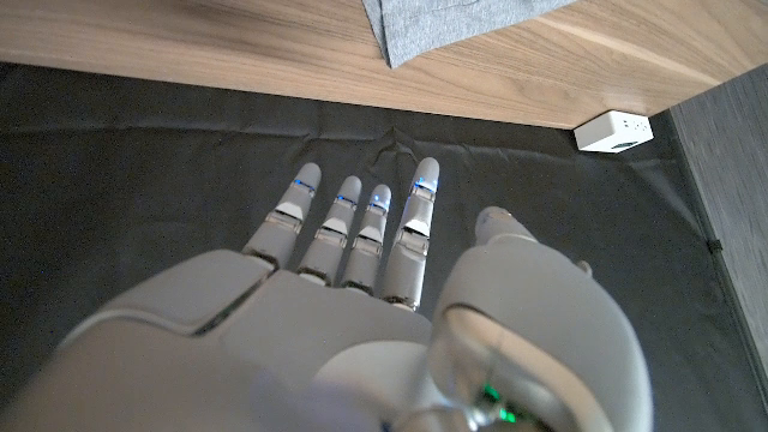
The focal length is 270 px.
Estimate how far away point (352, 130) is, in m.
0.37
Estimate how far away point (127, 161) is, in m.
0.26
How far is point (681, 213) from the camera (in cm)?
63.5
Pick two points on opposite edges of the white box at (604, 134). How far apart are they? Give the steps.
Physical size ≈ 16.0 cm
Edge pixels: (577, 144), (648, 120)
Size in the image = √((648 - 577)² + (144 - 120)²) = 75 px
